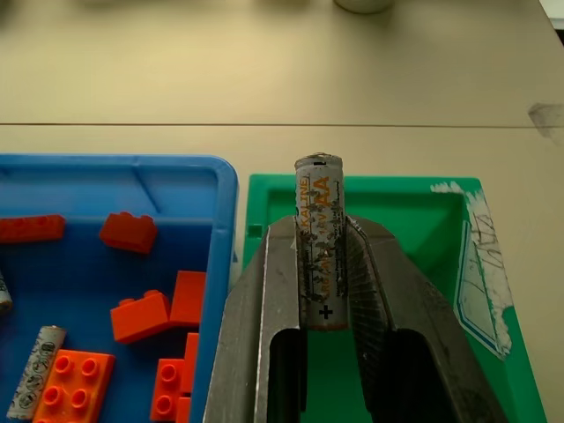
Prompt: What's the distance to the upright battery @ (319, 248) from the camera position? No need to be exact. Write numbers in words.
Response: nine centimetres

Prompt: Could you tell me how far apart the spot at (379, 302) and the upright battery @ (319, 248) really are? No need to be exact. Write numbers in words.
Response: three centimetres

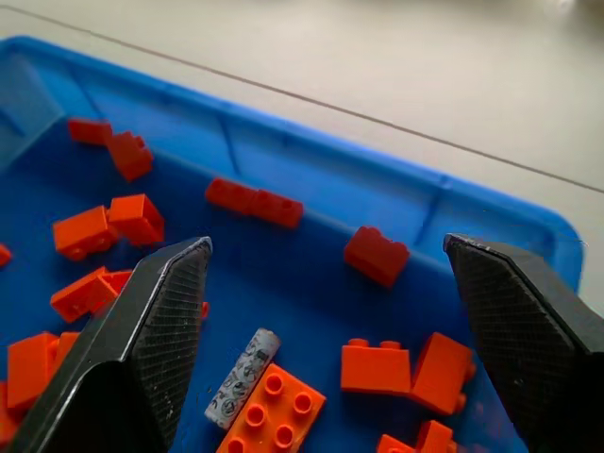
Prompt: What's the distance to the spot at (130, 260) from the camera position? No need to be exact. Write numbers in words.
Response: twenty-two centimetres

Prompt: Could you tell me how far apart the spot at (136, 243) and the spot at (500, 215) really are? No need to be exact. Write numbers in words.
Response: twenty centimetres

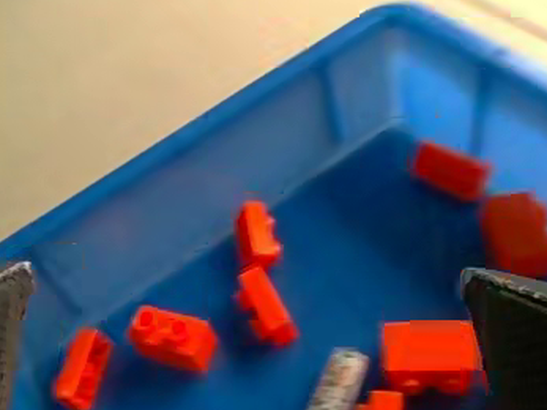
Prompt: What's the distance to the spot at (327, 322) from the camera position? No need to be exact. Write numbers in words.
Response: twenty-four centimetres

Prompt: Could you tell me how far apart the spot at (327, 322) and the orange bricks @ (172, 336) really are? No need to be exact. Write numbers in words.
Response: six centimetres

